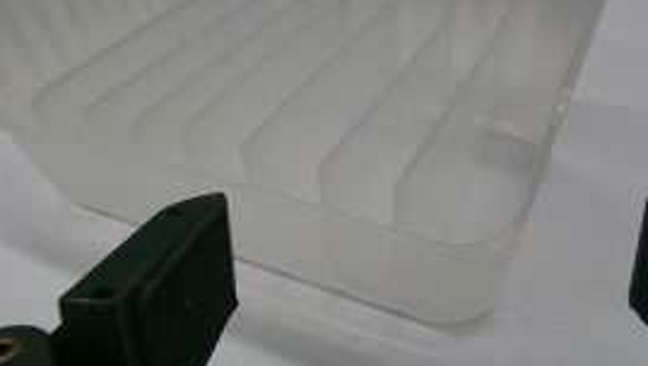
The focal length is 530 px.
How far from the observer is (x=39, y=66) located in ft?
0.825

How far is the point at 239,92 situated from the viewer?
0.206m

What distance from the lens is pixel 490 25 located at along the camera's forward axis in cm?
23.4

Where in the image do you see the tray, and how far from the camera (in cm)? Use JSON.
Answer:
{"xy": [297, 222], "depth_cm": 17.5}

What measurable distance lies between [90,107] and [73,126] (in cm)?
3.3

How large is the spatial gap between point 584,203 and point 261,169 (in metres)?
0.142

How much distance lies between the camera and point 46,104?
0.221 meters

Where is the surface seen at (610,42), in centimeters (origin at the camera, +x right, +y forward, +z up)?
(18.5, 32.2, 9.2)

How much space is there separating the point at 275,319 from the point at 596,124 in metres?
0.191

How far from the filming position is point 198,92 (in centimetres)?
21.4

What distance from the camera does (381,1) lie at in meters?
0.254

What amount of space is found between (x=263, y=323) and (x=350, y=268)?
0.141 ft

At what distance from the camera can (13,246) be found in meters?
0.248

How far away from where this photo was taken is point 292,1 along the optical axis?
10.19 inches

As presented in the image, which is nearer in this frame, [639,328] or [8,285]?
[639,328]

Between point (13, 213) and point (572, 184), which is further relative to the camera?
point (13, 213)

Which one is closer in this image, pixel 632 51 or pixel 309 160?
pixel 309 160

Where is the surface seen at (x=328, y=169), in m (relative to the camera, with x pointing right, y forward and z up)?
(0.002, 0.162, 0.004)
